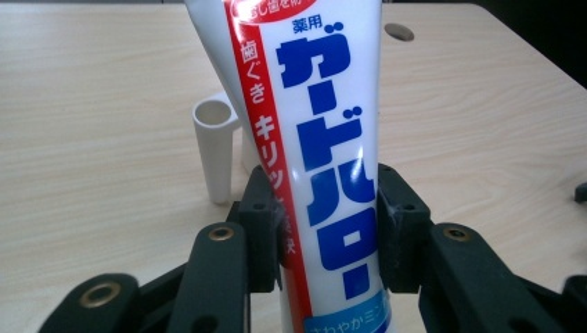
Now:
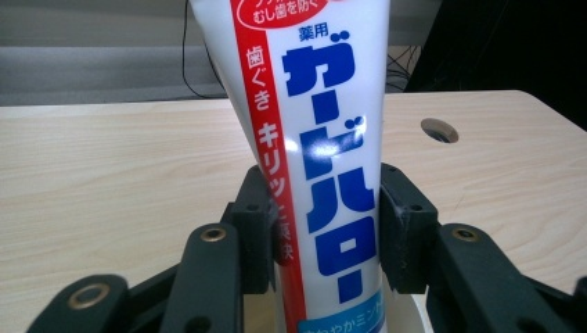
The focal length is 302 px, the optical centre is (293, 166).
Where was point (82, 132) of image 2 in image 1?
[108, 25]
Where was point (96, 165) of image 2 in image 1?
[126, 48]
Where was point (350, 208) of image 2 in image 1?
moved
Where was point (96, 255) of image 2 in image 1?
[143, 102]
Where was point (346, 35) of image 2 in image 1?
moved
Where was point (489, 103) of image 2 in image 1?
[445, 13]
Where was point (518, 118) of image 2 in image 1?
[467, 26]
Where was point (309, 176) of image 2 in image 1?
moved
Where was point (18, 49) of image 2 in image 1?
out of view
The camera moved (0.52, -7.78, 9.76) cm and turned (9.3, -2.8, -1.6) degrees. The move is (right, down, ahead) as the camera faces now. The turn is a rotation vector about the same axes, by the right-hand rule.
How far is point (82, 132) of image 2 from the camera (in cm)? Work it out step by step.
Match in image 1: (108, 25)
Lens distortion: small
With the camera's turn undone = (108, 25) rotated by (-9.3, 2.8, 1.6) degrees = (141, 79)
Shift in x = 141 - 82 = 59 px
Pixels from centre = 141 - 293 = -152 px
Depth = (focal length · move right - pixels from centre · move ahead) / shift = (302 · 0.52 - (-152) · 9.76) / 59 = (157.04 - (-1483.52)) / 59 = 1640.56 / 59 = 27.8 cm
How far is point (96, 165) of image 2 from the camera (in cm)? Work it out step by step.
Match in image 1: (126, 48)
Lens distortion: small
With the camera's turn undone = (126, 48) rotated by (-9.3, 2.8, 1.6) degrees = (155, 100)
Shift in y = 100 - 165 = -65 px
Pixels from centre = 100 - 166 = -66 px
Depth = (focal length · move down - pixels from centre · move ahead) / shift = (302 · (-7.78) - (-66) · 9.76) / (-65) = (-2349.56 - (-644.16)) / (-65) = -1705.4 / (-65) = 26.2 cm
